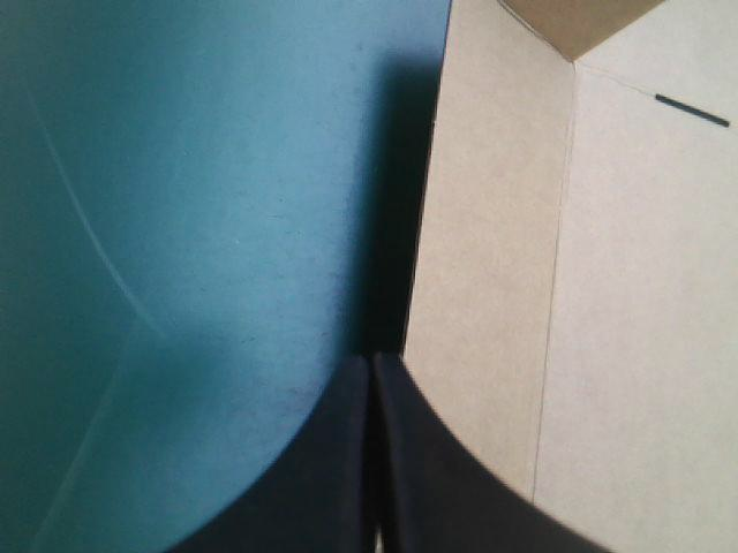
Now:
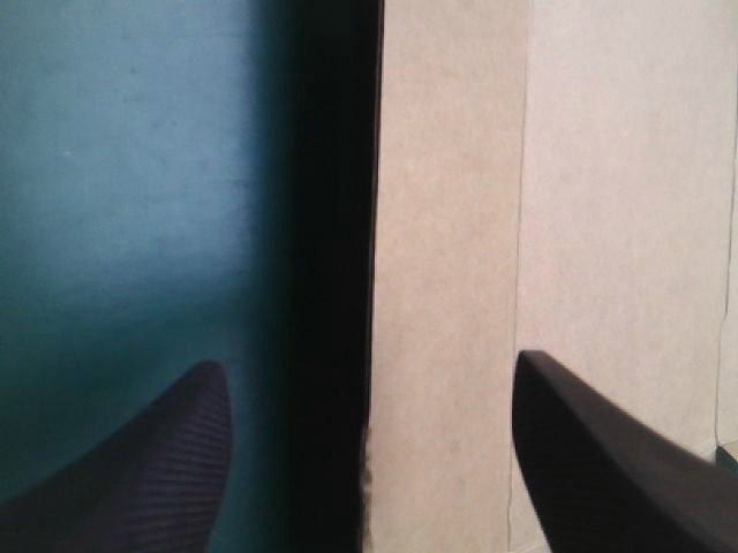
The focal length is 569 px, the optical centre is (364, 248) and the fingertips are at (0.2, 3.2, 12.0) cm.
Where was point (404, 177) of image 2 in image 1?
[436, 279]
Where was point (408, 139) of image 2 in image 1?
[441, 255]
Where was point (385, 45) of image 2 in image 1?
[426, 195]
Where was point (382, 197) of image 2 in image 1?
[417, 288]
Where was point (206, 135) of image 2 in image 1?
[317, 242]
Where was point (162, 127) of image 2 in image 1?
[291, 234]
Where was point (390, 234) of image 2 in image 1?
[421, 314]
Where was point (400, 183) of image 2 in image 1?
[432, 282]
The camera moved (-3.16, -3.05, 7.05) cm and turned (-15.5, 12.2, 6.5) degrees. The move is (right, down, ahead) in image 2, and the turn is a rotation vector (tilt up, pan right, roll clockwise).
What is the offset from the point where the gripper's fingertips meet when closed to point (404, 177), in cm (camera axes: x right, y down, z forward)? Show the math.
Match in image 1: (436, 279)
Lens distortion: small
With the camera's turn undone = (436, 279) rotated by (15.5, -12.2, -6.5) degrees = (308, 121)
Disparity in x = 308 − 404 = -96 px
Pixels from centre = 308 − 364 = -56 px
Depth = (focal length × move right − pixels from centre × move ahead) / disparity = (569 × (-3.16) − (-56) × 7.05) / (-96) = (-1798.04 − (-394.8)) / (-96) = -1403.24 / (-96) = 14.6 cm
Right of the camera = (x − centre x) × depth / focal length = (404 − 364) × 14.6 / 569 = 1.0 cm
Down from the camera = (y − centre y) × depth / focal length = (177 − 248) × 14.6 / 569 = -1.8 cm
From the fingertips = (right, down, depth) − fingertips = (1.0, -1.8, 14.6) − (0.2, 3.2, 12.0) = (0.8, -5.0, 2.6) cm
Between the fingers? no
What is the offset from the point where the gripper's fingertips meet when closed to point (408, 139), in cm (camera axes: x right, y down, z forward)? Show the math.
Match in image 1: (441, 255)
Lens distortion: small
With the camera's turn undone = (441, 255) rotated by (15.5, -12.2, -6.5) degrees = (311, 96)
Disparity in x = 311 − 408 = -97 px
Pixels from centre = 311 − 364 = -53 px
Depth = (focal length × move right − pixels from centre × move ahead) / disparity = (569 × (-3.16) − (-53) × 7.05) / (-97) = (-1798.04 − (-373.65)) / (-97) = -1424.39 / (-97) = 14.7 cm
Right of the camera = (x − centre x) × depth / focal length = (408 − 364) × 14.7 / 569 = 1.1 cm
Down from the camera = (y − centre y) × depth / focal length = (139 − 248) × 14.7 / 569 = -2.8 cm
From the fingertips = (right, down, depth) − fingertips = (1.1, -2.8, 14.7) − (0.2, 3.2, 12.0) = (0.9, -6.0, 2.7) cm
Between the fingers? no
